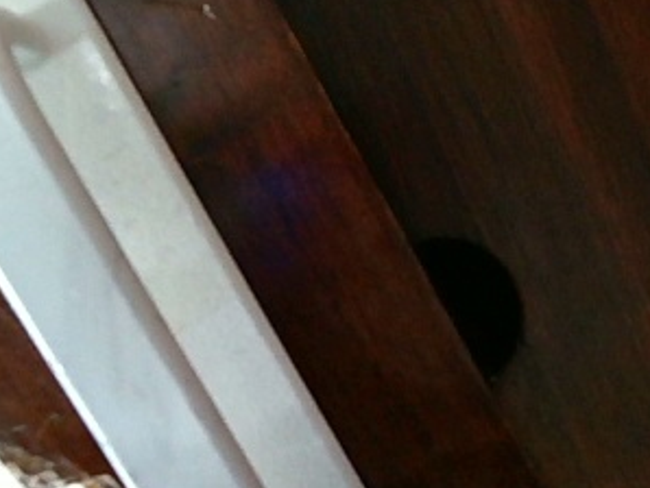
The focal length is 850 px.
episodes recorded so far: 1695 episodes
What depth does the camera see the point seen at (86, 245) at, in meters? 0.109 m
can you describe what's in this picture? a dark reddish-brown wooden surface fills most of the view, with a long white or pale grey object running diagonally across the left side. there's a round black shape partly hidden behind the edge of a wooden board on the right. the picture is a bit blurry and has a faint bluish-purple spot near the middle.
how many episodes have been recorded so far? 1695 episodes have been recorded so far.
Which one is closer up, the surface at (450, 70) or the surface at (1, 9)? the surface at (1, 9)
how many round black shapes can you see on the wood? just one
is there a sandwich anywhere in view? no, there's no sandwich in view.
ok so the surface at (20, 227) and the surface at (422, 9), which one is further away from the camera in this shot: the surface at (422, 9)
